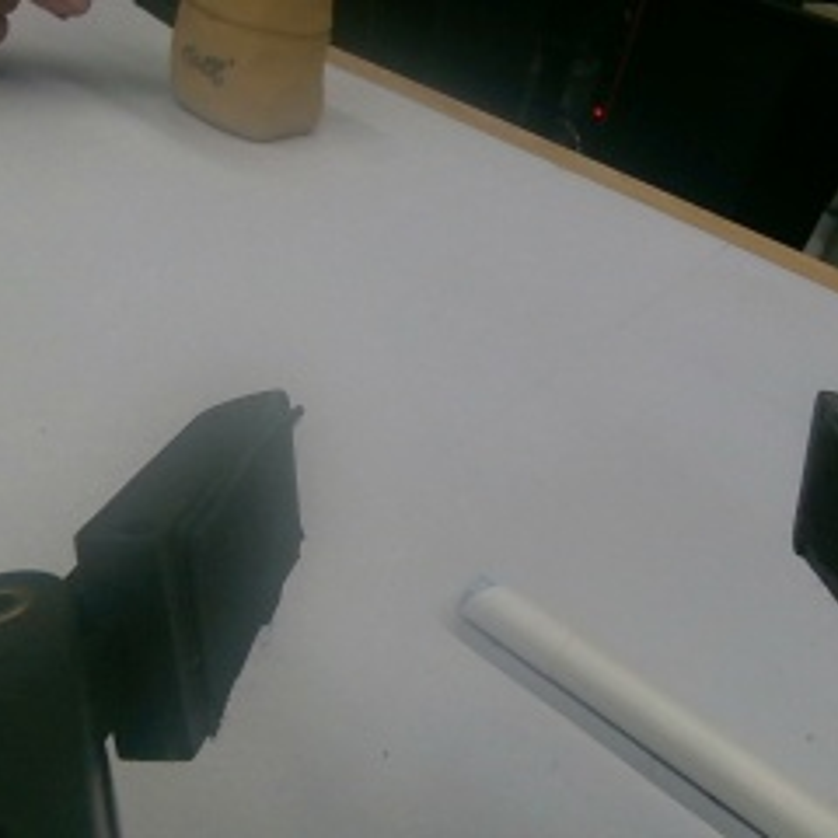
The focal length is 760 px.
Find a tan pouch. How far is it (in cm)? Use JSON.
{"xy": [249, 43], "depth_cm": 38.3}
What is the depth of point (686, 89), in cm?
173.9
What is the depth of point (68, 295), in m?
0.265
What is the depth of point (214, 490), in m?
0.073
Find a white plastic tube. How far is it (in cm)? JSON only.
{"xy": [661, 724], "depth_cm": 17.8}
